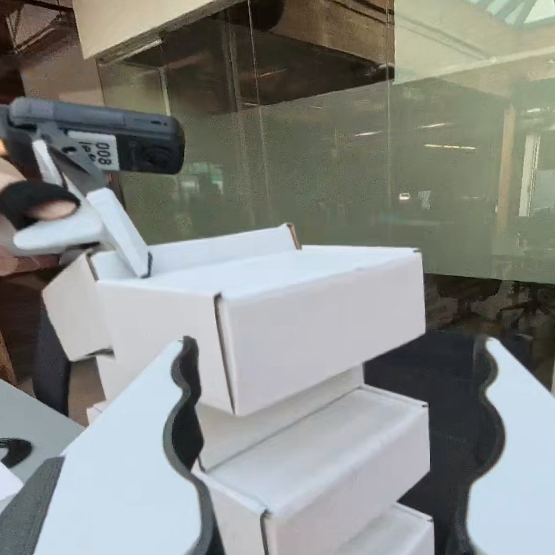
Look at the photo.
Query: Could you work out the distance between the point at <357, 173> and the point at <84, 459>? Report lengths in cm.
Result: Roughly 271.9 centimeters.
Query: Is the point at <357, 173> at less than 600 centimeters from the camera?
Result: Yes.
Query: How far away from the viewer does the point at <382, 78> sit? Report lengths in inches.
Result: That's 99.1 inches.
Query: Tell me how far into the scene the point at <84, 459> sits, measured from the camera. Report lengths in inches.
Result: The camera is 3.5 inches from the point at <84, 459>.
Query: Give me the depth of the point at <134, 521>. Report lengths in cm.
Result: I'd say 7.2 centimeters.
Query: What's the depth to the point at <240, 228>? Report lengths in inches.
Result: Roughly 139.7 inches.
